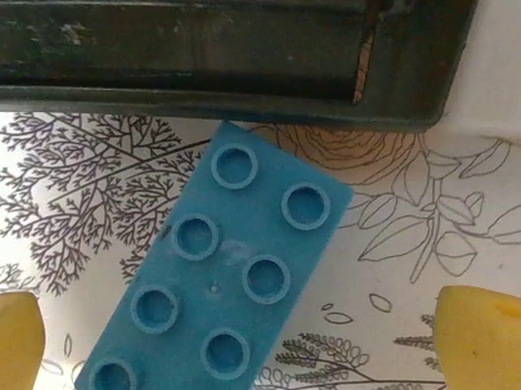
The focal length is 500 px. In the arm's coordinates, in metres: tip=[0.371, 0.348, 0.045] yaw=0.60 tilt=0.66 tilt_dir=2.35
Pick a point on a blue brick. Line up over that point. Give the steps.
Blue brick: at (184, 346)
Spot straight below the gripper: (242, 309)
Error right in the image ≈ -0.012 m
Error up in the image ≈ -0.007 m
Image right, in the arm's axes = (cos(yaw), sin(yaw)) = (cos(0.60), sin(0.60)) = (0.825, 0.565)
Image up, in the arm's axes = (-sin(yaw), cos(yaw)) = (-0.565, 0.825)
Move = error right × image right + error up × image up = -0.012 × (0.825, 0.565) + (-0.007) × (-0.565, 0.825) = (-0.006, -0.013) m
Goal = tip + move = (0.371, 0.348) + (-0.006, -0.013) = (0.365, 0.335) m
Distance to move = √((-0.006)² + (-0.013)²) = 0.014 m
Lined up to begin with (within 0.02 m)? 0.014 < 0.02, so yes
